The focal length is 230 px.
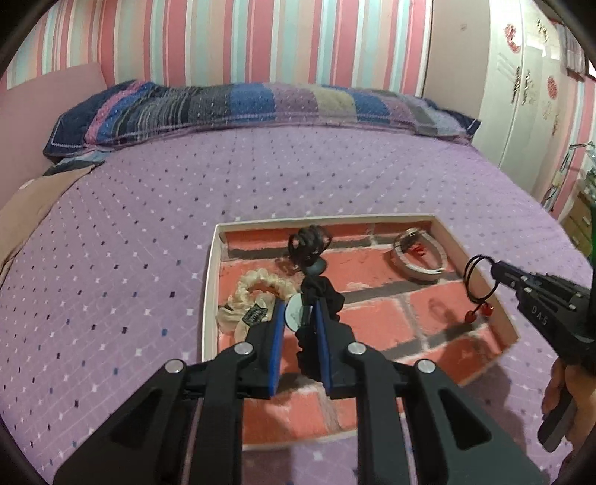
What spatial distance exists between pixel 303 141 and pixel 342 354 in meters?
0.65

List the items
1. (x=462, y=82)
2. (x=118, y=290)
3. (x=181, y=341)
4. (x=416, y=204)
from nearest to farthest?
(x=181, y=341) < (x=118, y=290) < (x=416, y=204) < (x=462, y=82)

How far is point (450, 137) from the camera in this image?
93.2 centimetres

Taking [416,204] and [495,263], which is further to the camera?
[416,204]

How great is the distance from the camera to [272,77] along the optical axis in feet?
3.78

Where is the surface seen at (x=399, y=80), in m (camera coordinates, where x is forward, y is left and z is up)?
(1.224, -0.725, 1.180)

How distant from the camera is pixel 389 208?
1.249ft

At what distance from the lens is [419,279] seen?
0.26 m

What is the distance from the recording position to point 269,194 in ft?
1.28

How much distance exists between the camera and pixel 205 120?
0.70 m

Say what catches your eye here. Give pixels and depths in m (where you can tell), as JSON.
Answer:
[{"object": "purple quilted bed", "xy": [149, 209], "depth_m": 0.353}, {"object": "shallow white tray", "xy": [209, 284], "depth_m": 0.213}, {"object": "cream scrunchie", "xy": [257, 299]}]

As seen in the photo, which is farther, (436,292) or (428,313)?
(436,292)

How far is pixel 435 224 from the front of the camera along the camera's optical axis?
0.33 meters

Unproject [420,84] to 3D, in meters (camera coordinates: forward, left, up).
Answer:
(1.238, -0.923, 1.203)

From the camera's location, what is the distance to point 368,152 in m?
0.61

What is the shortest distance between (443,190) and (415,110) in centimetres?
73.0

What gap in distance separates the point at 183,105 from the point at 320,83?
940 millimetres

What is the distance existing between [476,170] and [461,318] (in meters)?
0.76
